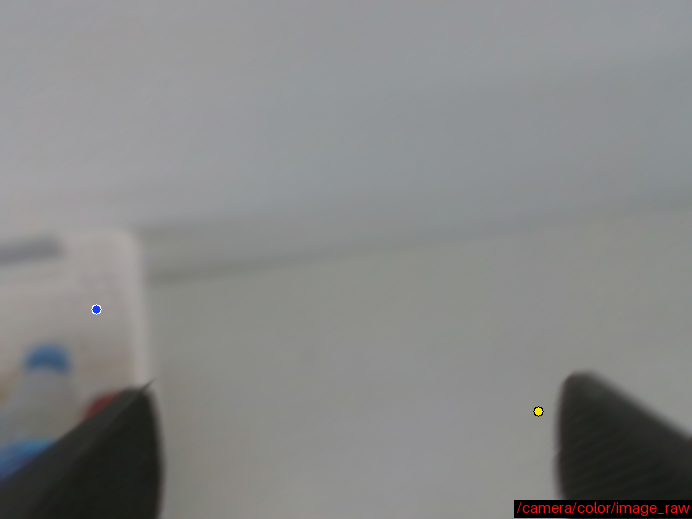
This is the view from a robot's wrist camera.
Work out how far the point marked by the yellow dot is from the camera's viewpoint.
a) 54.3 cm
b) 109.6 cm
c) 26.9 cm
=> a) 54.3 cm
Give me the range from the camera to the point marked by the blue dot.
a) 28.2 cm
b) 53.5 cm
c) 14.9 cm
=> b) 53.5 cm
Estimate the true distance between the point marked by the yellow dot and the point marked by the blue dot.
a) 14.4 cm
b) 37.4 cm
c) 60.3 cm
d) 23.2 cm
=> b) 37.4 cm
